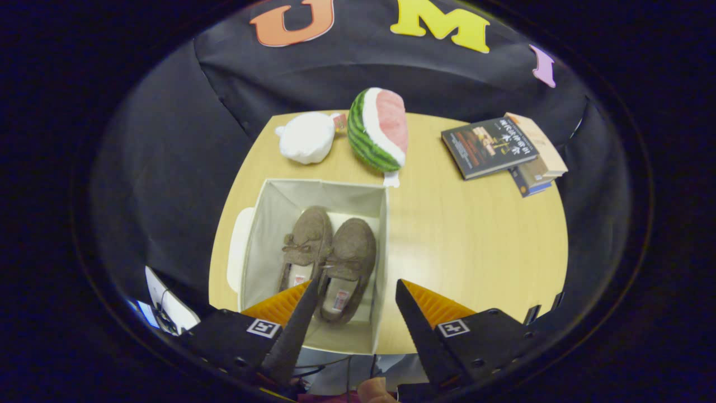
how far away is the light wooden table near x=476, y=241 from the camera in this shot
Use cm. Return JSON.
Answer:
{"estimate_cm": 35.7}
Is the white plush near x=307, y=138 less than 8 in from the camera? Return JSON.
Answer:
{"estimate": false}
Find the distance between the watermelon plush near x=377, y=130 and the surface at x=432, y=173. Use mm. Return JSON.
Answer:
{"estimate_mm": 195}
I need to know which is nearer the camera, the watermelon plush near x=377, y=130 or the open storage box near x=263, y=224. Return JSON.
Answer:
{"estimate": "open storage box"}
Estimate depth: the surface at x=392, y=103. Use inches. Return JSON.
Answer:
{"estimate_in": 15.4}
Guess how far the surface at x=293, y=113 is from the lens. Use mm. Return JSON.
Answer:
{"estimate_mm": 594}
